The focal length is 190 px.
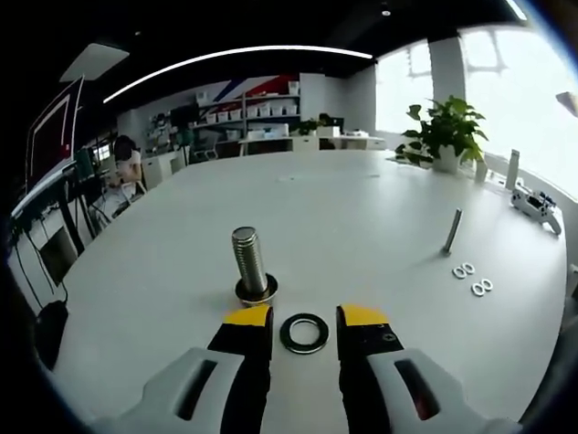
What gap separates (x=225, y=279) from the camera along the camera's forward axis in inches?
7.09

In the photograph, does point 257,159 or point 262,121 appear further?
point 262,121

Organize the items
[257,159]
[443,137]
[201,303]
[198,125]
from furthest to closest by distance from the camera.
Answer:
[198,125] → [257,159] → [443,137] → [201,303]

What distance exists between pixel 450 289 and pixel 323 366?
14.6cm

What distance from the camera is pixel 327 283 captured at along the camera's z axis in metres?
0.168

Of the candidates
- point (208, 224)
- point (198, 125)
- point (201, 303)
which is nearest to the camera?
point (201, 303)

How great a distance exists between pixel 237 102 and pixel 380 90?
4.047 meters

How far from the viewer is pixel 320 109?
530.3 centimetres

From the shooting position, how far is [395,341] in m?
0.062

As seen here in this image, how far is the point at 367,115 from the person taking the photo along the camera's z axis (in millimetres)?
4343

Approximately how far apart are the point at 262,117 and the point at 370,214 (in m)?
5.970

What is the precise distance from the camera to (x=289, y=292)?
16.1 centimetres

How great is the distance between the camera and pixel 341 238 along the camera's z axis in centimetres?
23.7

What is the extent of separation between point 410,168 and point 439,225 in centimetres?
49.1

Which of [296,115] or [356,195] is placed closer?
[356,195]

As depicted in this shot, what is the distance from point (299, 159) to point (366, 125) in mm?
4726

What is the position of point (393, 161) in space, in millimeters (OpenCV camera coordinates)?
(467, -256, 756)

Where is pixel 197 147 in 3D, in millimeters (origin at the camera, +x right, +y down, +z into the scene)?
(-2853, -2150, 5242)

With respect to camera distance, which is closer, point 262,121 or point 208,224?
point 208,224

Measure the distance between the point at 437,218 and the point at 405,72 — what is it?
403.9cm

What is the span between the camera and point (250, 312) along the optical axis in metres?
0.094

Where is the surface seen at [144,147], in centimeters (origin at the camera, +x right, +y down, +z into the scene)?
(-443.8, -212.5, 439.0)

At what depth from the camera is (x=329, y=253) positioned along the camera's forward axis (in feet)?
0.690
